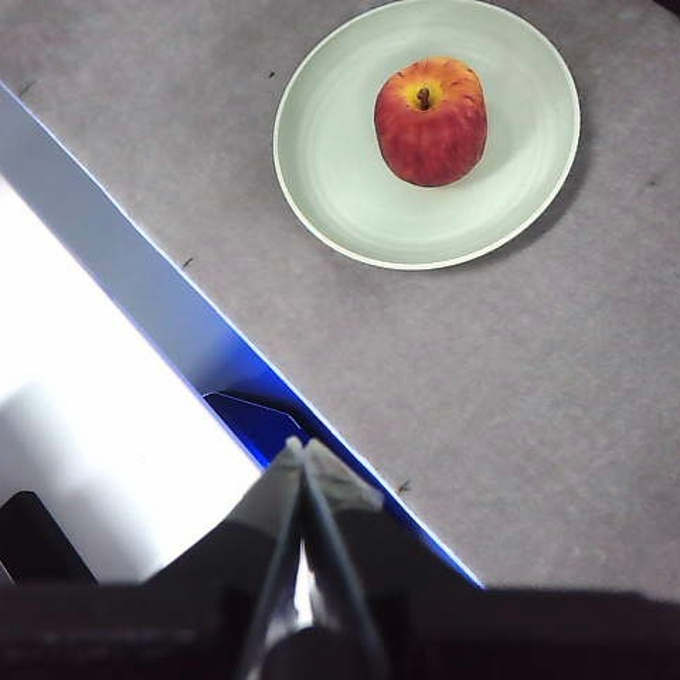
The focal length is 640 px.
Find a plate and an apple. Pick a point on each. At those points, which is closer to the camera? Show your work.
Plate: at (383, 220), depth ≈ 43.6 cm
Apple: at (429, 105), depth ≈ 37.6 cm
Depths: 37.6 < 43.6
Answer: apple
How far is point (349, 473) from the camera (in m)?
0.12
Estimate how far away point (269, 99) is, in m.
0.48
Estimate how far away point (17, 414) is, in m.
0.45
